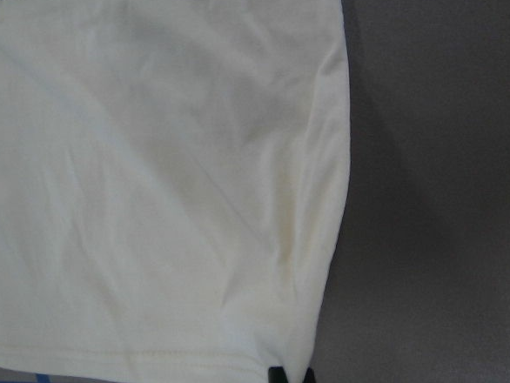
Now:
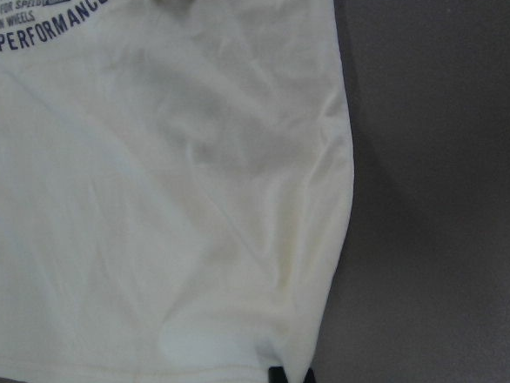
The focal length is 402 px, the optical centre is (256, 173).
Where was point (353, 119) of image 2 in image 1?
[355, 79]
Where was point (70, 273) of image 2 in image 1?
[46, 248]
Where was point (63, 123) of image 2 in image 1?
[38, 83]
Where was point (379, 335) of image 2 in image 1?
[377, 314]
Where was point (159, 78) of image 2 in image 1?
[144, 34]
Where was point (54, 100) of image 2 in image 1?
[28, 58]
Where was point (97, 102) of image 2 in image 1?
[75, 60]
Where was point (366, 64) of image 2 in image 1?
[370, 19]
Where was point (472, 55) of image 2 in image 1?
[485, 8]
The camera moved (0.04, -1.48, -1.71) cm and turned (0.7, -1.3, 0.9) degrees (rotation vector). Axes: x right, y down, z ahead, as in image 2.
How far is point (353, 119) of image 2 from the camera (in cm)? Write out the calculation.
In image 1: (355, 79)
Lens distortion: small
Without the rotation = (355, 79) rotated by (-0.7, 1.3, -0.9) degrees = (363, 82)
Shift in y = 82 − 119 = -37 px
Pixels from centre = 82 − 173 = -91 px
Depth = (focal length × move down − pixels from centre × move ahead) / shift = (402 × (-1.48) − (-91) × (-1.71)) / (-37) = (-594.96 − 155.61) / (-37) = -750.57 / (-37) = 20.3 cm
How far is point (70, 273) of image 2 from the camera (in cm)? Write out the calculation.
In image 1: (46, 248)
Lens distortion: small
Without the rotation = (46, 248) rotated by (-0.7, 1.3, -0.9) degrees = (58, 255)
Shift in y = 255 − 273 = -18 px
Pixels from centre = 255 − 173 = 82 px
Depth = (focal length × move down − pixels from centre × move ahead) / shift = (402 × (-1.48) − 82 × (-1.71)) / (-18) = (-594.96 − (-140.22)) / (-18) = -454.74 / (-18) = 25.3 cm
